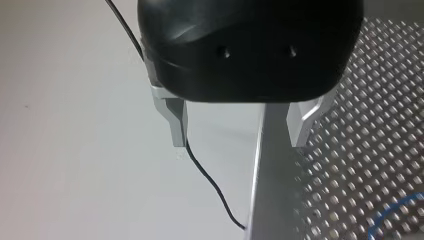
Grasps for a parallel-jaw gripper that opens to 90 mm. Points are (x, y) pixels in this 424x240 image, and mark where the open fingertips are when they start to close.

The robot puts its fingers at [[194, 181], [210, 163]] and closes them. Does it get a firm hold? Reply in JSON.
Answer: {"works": true}

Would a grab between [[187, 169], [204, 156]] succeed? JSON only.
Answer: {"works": true}

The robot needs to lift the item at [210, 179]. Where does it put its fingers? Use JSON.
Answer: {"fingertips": [[193, 178], [211, 165]]}

